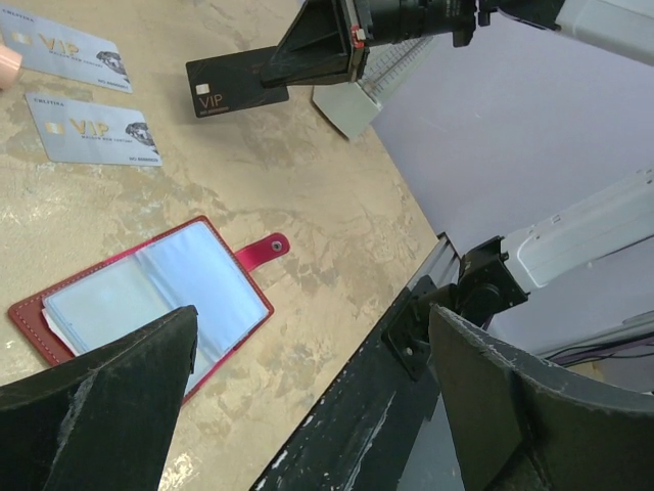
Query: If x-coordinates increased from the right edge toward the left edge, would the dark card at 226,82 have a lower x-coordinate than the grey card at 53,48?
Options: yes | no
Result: yes
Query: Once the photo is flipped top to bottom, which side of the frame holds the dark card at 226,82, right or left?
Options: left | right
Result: left
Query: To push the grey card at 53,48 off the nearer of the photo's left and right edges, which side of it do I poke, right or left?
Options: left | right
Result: right
